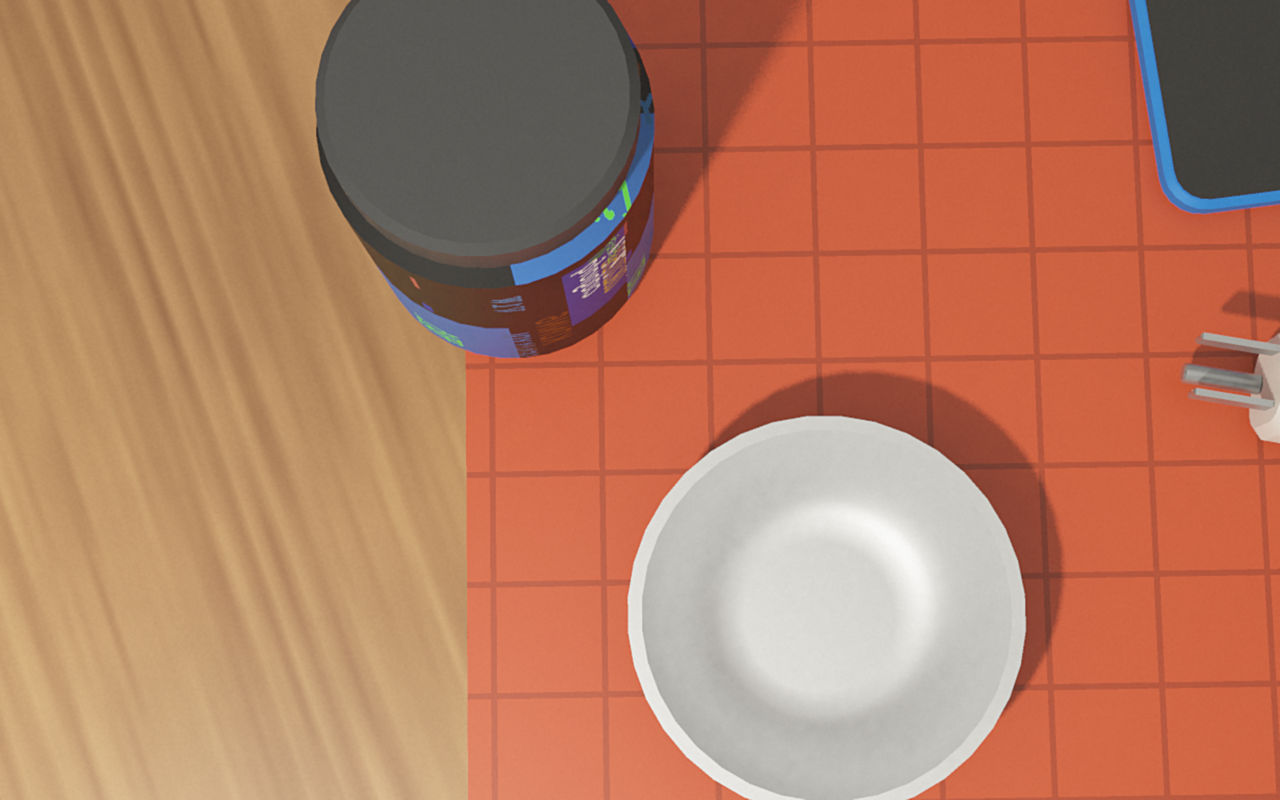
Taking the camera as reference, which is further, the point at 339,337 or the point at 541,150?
the point at 339,337

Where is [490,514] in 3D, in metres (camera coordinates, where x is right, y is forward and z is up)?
(-0.035, 0.492, -0.027)

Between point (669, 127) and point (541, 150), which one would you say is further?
point (669, 127)

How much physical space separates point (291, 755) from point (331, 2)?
0.179 m

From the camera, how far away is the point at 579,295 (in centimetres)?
43.8

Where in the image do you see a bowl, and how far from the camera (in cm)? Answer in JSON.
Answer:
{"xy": [826, 613], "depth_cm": 48.5}

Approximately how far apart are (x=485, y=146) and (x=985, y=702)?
0.562ft

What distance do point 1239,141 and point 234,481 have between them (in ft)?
0.814

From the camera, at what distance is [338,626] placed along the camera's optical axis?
1.606ft

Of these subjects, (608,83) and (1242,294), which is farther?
(1242,294)

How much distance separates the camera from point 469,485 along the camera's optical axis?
493mm

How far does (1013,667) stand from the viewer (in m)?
0.462

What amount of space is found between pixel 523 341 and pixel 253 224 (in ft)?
0.261

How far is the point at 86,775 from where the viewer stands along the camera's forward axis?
1.592 ft

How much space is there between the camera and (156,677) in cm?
48.8

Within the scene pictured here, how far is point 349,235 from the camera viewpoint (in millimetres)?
502

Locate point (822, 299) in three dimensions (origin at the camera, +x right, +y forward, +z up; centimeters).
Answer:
(4.3, 49.9, 2.4)

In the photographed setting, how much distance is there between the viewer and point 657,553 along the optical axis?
0.469 meters
